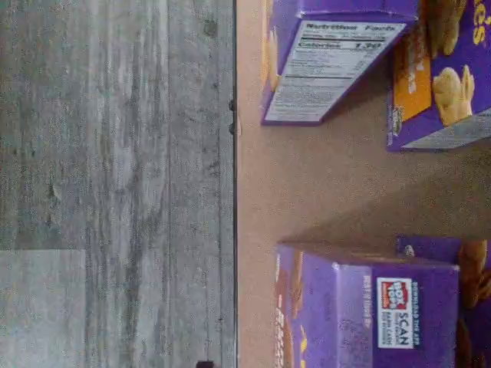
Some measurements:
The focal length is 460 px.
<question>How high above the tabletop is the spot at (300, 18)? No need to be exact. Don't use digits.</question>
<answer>One hundred ninety-eight millimetres</answer>
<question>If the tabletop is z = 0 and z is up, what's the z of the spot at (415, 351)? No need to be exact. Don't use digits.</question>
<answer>Two hundred four millimetres</answer>
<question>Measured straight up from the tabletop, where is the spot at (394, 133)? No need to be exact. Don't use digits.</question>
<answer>Eighteen millimetres</answer>
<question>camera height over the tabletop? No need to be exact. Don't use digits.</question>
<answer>Three hundred seventy-one millimetres</answer>
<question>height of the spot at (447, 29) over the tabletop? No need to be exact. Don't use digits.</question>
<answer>One hundred eight millimetres</answer>
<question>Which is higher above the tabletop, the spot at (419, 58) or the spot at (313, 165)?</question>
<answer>The spot at (419, 58)</answer>
